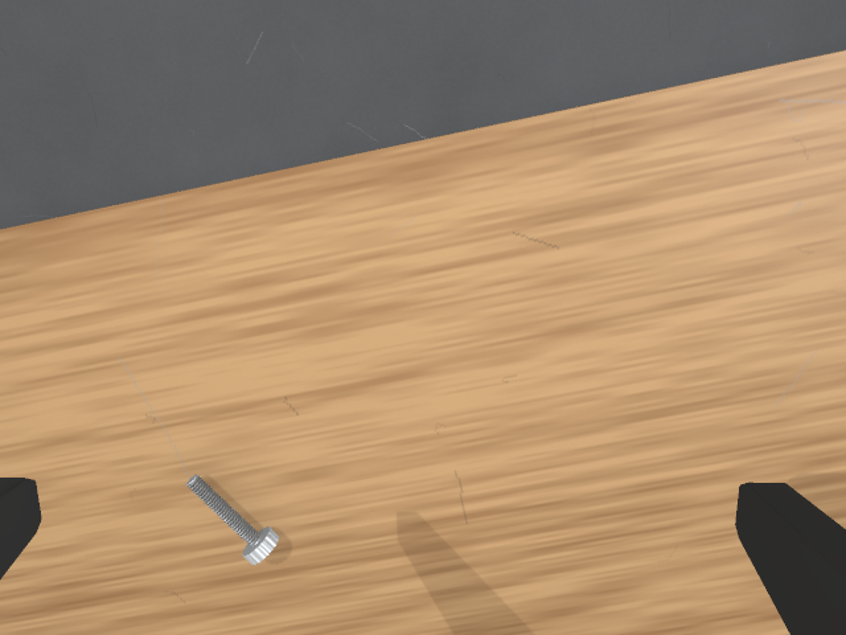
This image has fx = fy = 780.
(1) In this image, is the bolt at 237,523 less than 10 in from the tips of the fingers? Reply YES or NO.
Solution: YES
(2) Estimate the sideways and vertical offset of pixel 688,281 from the gripper's line of sight.
Solution: 3.1 in right, then 0.3 in up
(3) Quick one: fingertip distance to pixel 764,597?
Solution: ~7.8 in
(4) What forward advance puts the fingertips level with pixel 688,281?
Solution: ~4.7 in
(5) How far must I push the gripper forward so the fingertips line up with pixel 406,609?
Solution: ~4.9 in
